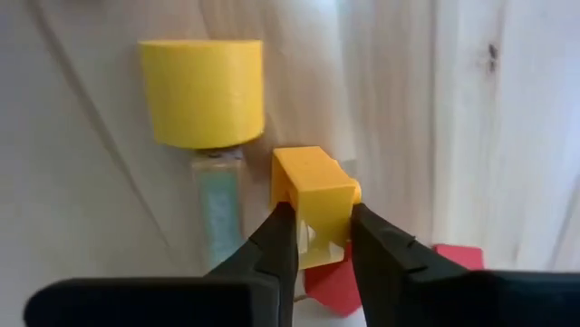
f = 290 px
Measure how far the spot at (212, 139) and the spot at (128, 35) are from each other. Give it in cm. 4.3 cm.
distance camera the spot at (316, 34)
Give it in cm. 10.0 cm.
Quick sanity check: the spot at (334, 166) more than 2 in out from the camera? Yes.
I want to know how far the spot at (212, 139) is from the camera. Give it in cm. 8.9 cm.
